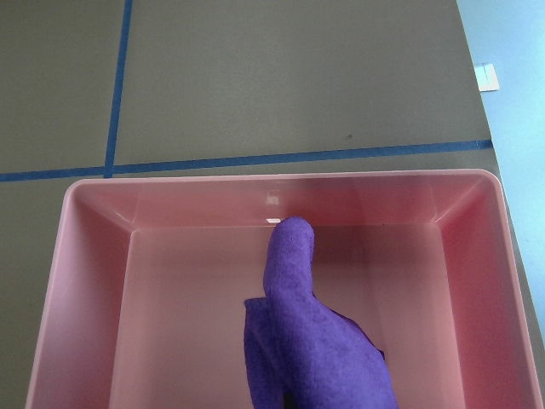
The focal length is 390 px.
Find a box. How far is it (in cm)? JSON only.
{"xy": [159, 257], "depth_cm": 38.6}
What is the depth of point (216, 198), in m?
0.33
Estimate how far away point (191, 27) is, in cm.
48.5
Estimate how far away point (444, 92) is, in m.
0.43
